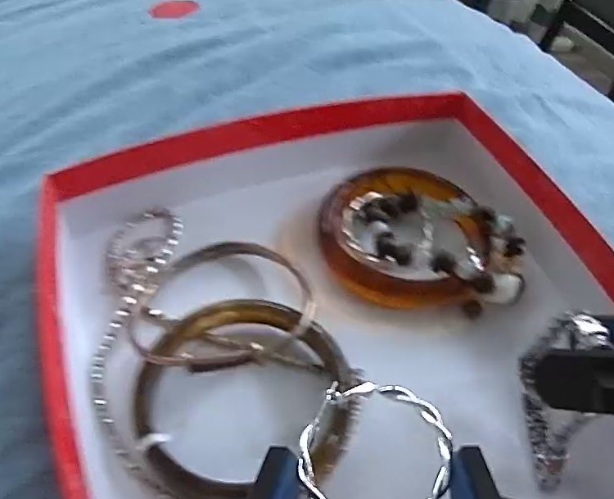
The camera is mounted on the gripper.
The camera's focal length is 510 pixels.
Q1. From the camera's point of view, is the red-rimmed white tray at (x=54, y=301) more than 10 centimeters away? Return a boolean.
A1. True

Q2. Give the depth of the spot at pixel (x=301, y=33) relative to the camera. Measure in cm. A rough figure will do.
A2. About 36 centimeters.

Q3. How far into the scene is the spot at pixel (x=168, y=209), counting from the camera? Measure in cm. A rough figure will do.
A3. About 22 centimeters.

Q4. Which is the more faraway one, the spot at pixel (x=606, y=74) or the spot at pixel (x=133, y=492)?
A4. The spot at pixel (x=606, y=74).

